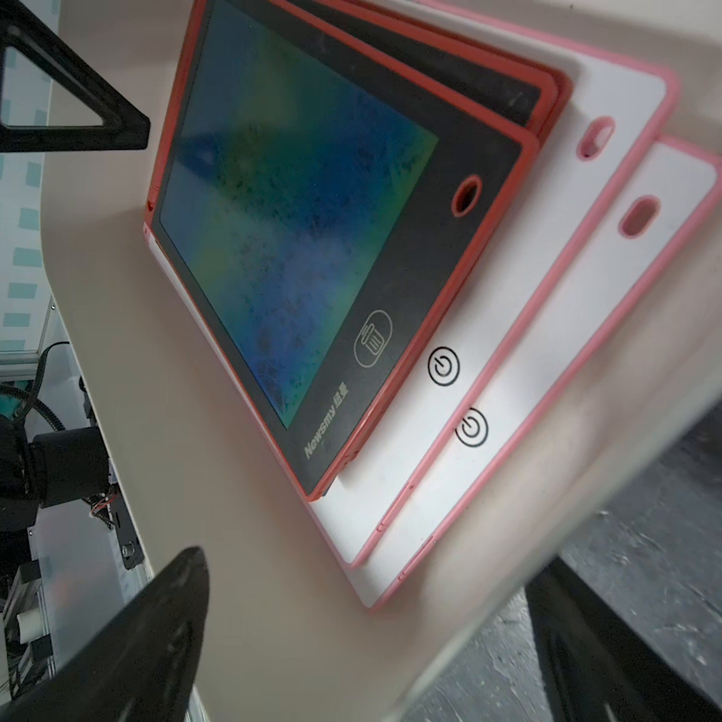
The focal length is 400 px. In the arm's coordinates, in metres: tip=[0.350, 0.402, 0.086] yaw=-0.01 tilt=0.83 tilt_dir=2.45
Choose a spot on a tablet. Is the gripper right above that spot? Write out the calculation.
Tablet: pixel (335, 184)
Going straight down, the gripper lands at: (482, 509)
Offset right in the image ≈ -0.050 m
Offset up in the image ≈ 0.113 m
Image right, in the arm's axes = (cos(yaw), sin(yaw)) = (cos(-0.01), sin(-0.01)) = (1.000, -0.010)
Image up, in the arm's axes = (-sin(yaw), cos(yaw)) = (0.010, 1.000)
Move = offset right × image right + offset up × image up = -0.050 × (1.000, -0.010) + 0.113 × (0.010, 1.000) = (-0.049, 0.114) m
Target = tip + move = (0.350, 0.402) + (-0.049, 0.114) = (0.301, 0.516) m
Length of the move = √((-0.049)² + 0.114²) = 0.124 m
Lined up (within 0.02 m)? 0.124 ≥ 0.02, so no
